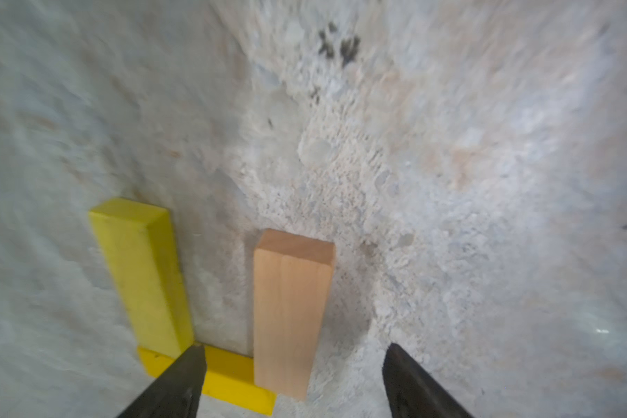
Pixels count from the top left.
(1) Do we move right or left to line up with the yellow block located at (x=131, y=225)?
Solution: I'm going with left.
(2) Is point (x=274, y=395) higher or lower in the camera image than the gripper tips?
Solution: Point (x=274, y=395) is lower in the camera image.
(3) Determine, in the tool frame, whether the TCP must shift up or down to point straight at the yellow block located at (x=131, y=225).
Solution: Shift up.
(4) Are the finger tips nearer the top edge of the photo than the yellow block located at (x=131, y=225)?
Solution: No.
